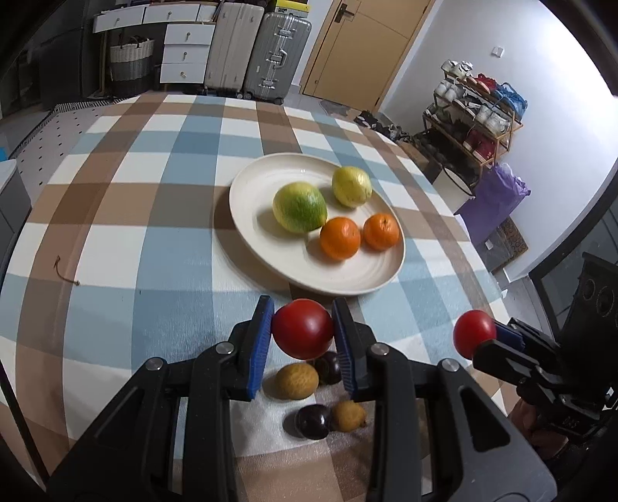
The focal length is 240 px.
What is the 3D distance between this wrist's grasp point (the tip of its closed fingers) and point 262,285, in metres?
0.073

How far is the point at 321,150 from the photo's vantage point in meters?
0.387

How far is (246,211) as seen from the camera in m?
0.230

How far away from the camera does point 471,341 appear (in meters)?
0.097

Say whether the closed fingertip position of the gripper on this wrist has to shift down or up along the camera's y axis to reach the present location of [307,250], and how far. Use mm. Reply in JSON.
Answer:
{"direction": "up", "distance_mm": 27}

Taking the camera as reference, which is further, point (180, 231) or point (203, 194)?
point (203, 194)

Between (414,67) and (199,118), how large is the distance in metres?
2.561

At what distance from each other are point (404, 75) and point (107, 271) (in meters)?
2.858

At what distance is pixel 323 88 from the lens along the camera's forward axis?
2.054m

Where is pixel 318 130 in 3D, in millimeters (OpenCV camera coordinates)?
(32, -226, 444)

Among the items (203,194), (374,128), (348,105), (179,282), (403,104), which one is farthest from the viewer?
(348,105)

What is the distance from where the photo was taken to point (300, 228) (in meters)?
0.216

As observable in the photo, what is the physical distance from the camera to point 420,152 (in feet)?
5.170

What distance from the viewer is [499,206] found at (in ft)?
3.333

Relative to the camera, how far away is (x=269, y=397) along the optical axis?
140 mm

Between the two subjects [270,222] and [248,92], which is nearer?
[270,222]

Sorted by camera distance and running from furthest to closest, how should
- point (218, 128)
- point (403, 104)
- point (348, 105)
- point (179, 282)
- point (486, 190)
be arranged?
point (348, 105), point (403, 104), point (486, 190), point (218, 128), point (179, 282)

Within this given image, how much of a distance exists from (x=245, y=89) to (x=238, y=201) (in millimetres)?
1720

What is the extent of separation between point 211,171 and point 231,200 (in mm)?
90

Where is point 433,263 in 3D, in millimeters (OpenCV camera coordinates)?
(185, 31, 298)

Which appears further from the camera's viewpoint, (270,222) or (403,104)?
(403,104)

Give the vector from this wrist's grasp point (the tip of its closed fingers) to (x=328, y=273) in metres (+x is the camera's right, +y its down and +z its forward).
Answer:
(0.025, -0.004, 0.091)

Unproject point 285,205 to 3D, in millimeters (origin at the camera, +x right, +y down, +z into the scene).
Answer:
(-15, -32, 209)

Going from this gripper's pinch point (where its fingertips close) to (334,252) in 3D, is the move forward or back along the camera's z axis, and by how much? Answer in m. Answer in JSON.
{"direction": "forward", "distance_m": 0.086}

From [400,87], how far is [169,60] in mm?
2249

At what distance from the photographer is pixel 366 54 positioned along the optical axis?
176.6 centimetres

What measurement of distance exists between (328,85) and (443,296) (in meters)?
2.433
